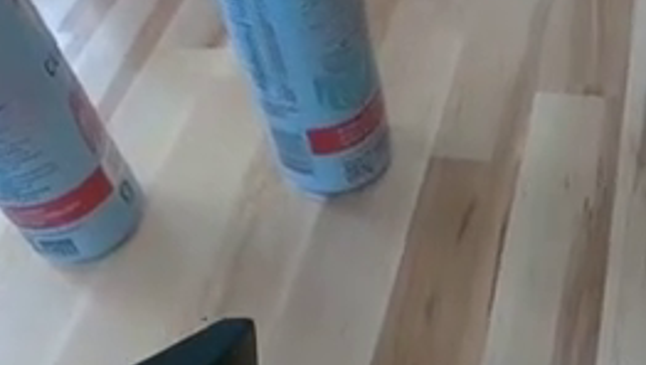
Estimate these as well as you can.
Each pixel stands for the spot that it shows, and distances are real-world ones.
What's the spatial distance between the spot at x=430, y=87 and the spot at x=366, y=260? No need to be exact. Measured in 3D, the distance from the spot at x=430, y=87 to the spot at x=366, y=260 is 11 cm.
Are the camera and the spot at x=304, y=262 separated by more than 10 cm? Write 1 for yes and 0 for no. 1
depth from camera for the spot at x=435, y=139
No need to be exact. The spot at x=435, y=139 lies at roughly 39 cm from the camera.
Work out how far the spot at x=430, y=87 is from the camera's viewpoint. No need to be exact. The spot at x=430, y=87 sits 42 cm from the camera.
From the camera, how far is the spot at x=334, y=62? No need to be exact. The spot at x=334, y=62 sits 32 cm from the camera.
